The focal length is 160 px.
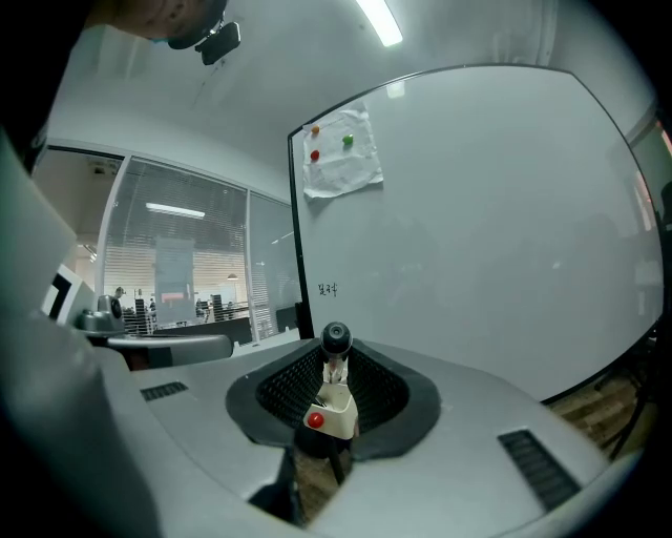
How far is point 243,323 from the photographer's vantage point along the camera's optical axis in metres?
1.295

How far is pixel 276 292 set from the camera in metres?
1.683

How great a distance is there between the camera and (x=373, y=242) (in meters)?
0.311

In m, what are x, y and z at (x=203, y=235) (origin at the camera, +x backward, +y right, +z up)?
(-1.156, -1.195, 0.268)

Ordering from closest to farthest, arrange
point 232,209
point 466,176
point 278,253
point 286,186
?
point 466,176 → point 232,209 → point 278,253 → point 286,186

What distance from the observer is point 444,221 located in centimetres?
24.9

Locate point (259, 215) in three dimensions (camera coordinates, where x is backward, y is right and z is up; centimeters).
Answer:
(-165.7, -87.9, 57.0)

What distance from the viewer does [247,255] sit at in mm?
1472

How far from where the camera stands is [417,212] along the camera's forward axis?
27.2 centimetres

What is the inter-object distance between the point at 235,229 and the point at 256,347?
1.141 m

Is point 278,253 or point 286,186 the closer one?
point 278,253

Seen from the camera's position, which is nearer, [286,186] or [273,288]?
[273,288]

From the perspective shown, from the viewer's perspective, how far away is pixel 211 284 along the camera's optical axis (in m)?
1.167

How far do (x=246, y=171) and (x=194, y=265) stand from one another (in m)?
1.198

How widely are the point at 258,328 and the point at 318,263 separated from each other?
1.418 metres

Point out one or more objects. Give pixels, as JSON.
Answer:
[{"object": "whiteboard", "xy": [494, 231]}]

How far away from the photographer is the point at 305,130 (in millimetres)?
412

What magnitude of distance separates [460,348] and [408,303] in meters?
0.130
